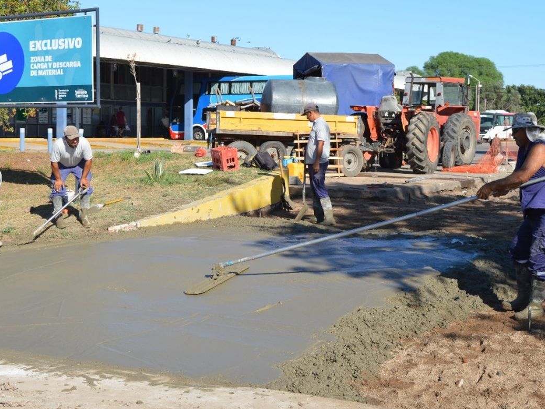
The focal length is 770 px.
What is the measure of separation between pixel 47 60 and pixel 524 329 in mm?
10301

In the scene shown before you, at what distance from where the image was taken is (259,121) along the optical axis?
17655mm

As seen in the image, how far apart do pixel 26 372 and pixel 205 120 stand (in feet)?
112

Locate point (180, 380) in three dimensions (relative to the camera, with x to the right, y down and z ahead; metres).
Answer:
(-0.59, 1.12, 4.92)

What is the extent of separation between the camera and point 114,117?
1570 inches

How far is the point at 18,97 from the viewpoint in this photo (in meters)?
14.2

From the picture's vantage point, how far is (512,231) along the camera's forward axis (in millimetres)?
11485

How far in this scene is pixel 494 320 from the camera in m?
6.62

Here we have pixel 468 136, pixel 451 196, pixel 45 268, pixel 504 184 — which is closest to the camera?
pixel 504 184

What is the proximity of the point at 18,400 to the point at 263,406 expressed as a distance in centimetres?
141

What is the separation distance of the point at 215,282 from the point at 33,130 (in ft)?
110

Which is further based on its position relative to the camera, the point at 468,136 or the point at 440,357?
the point at 468,136

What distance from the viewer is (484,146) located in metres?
44.7

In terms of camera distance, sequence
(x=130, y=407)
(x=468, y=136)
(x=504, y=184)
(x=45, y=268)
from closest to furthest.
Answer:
(x=130, y=407), (x=504, y=184), (x=45, y=268), (x=468, y=136)

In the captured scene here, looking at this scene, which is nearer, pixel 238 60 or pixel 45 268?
pixel 45 268

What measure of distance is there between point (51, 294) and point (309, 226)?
4523mm

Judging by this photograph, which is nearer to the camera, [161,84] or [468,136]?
[468,136]

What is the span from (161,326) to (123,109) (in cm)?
3740

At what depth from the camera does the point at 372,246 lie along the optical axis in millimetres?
9140

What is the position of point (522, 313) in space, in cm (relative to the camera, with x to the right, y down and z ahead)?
(208, 91, 659)

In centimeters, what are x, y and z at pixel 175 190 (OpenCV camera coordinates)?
(-159, -23, 1261)

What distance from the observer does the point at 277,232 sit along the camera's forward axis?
33.0 feet

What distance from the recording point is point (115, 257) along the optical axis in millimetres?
8425
